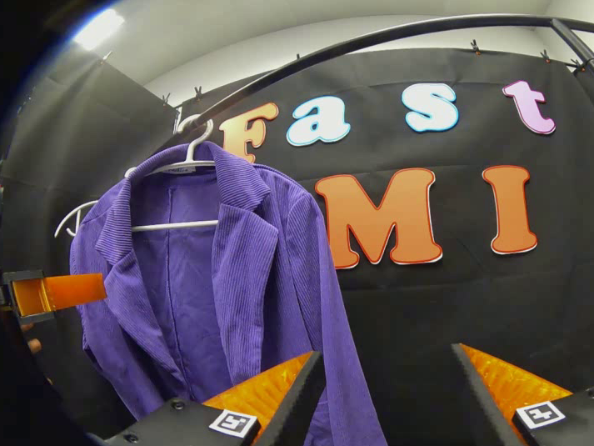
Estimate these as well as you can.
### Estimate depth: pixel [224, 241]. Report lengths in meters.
Its depth is about 0.372 meters.

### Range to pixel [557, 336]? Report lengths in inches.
19.1 inches, roughly.

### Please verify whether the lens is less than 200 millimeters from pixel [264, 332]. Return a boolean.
False

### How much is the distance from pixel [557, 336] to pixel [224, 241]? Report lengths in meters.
Looks like 1.033 meters.

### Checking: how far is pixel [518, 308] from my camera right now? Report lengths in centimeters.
57.2 centimeters.

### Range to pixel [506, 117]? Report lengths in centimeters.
66.6 centimeters.

